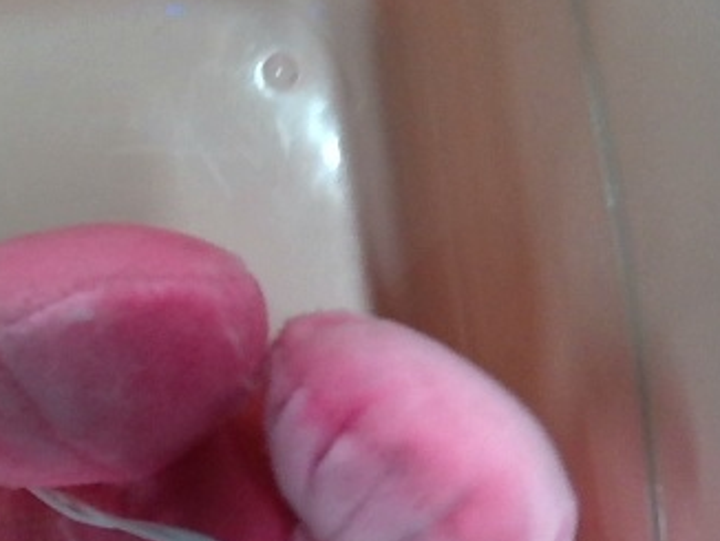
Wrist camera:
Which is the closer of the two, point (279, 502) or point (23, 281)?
point (23, 281)
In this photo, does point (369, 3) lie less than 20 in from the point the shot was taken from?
yes
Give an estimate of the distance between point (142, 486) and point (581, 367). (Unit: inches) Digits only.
4.0
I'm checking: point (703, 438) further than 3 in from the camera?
yes
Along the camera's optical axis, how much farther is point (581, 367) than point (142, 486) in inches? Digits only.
2.0
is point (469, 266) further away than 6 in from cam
yes
